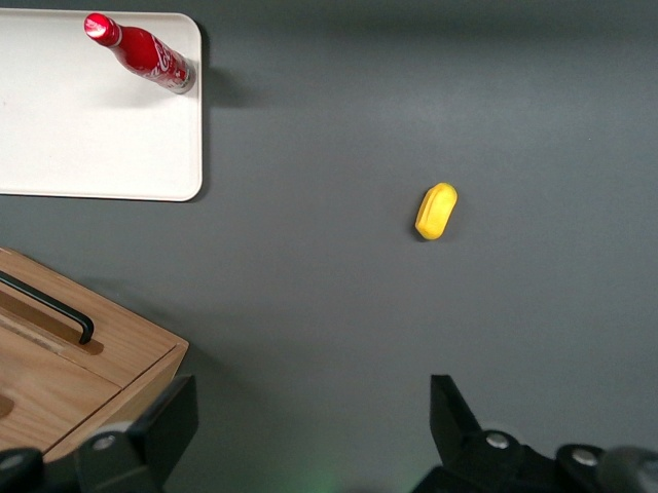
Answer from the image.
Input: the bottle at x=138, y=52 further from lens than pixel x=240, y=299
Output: no
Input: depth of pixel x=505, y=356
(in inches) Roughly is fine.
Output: Estimated at 25 inches.
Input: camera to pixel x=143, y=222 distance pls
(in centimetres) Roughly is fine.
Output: The depth is 61 centimetres.
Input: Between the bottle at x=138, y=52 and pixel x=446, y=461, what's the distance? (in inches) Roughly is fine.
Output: Somewhere around 20 inches.
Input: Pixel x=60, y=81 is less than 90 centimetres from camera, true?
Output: yes
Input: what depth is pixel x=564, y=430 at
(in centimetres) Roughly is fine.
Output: Depth: 64 centimetres.
